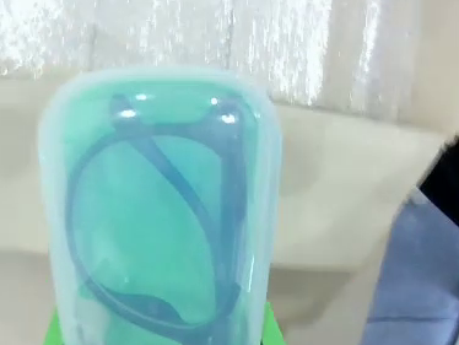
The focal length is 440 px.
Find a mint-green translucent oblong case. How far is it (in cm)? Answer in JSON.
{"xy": [161, 157], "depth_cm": 10.4}
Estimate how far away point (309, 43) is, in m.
0.305
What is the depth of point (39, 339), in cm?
35.4
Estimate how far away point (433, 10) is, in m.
0.259
